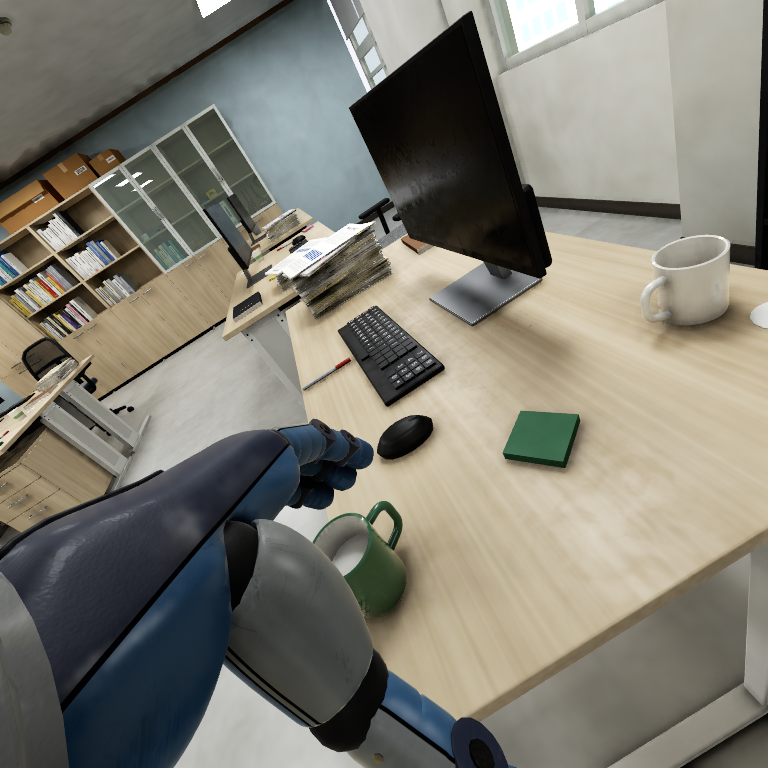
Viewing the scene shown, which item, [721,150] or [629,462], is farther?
[721,150]

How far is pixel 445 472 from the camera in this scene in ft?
1.796

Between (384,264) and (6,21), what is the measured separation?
276.7 centimetres

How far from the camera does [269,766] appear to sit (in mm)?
1043

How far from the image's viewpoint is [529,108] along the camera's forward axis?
2.508m

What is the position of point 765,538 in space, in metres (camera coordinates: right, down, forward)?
(0.332, 0.134, 0.341)

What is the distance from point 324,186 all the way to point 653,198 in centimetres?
411.8

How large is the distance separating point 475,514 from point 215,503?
447 millimetres

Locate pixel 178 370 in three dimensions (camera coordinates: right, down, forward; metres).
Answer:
(-2.360, -0.155, 4.498)

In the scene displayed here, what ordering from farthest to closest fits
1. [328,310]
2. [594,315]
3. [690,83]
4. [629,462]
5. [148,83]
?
[148,83]
[690,83]
[328,310]
[594,315]
[629,462]

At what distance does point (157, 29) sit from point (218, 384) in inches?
116.69

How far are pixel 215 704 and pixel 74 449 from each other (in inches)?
90.47

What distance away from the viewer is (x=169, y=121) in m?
4.431

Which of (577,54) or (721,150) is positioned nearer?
(721,150)

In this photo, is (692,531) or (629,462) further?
(629,462)

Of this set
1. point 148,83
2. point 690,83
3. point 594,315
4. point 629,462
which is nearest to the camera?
point 629,462

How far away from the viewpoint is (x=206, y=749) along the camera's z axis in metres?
1.155

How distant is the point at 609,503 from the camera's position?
0.411m

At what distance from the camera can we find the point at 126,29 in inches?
116.38

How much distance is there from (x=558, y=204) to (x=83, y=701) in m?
3.291

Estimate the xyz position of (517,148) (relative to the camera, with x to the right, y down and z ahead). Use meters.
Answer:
(0.970, -1.710, 2.844)

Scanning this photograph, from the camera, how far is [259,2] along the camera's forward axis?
12.876 ft

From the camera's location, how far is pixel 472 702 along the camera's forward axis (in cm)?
34.2
